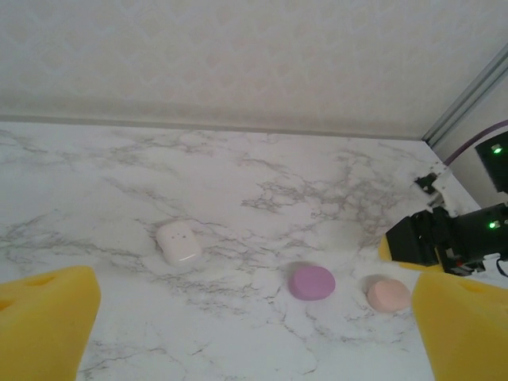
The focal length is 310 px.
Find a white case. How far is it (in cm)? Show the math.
Position in the image: (178, 244)
Edges: (168, 223), (188, 263)
Size in the image = sqrt((188 - 168)**2 + (263 - 223)**2) = 45 px
Actual size ~ 5.7 cm
Distance from the camera = focal length * actual size / size in the image = 310 * 5.7 / 45 = 39.3 cm
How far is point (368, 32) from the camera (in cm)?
53.4
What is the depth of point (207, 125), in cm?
59.9
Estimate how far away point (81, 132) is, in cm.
47.5
